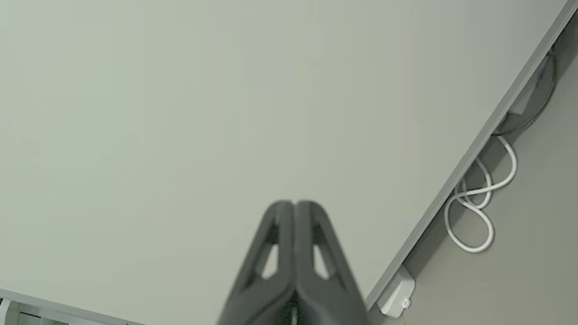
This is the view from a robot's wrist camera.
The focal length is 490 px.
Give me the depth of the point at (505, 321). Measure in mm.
Depth: 688 millimeters.
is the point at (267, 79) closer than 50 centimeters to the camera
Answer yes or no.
No
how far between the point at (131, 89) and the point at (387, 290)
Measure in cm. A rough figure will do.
Best guess: 61 centimeters.
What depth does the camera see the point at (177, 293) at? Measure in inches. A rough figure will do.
It's roughly 36 inches from the lens.
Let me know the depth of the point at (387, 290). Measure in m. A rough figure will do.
The depth is 0.96 meters.
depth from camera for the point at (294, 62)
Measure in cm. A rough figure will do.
Its depth is about 71 centimeters.
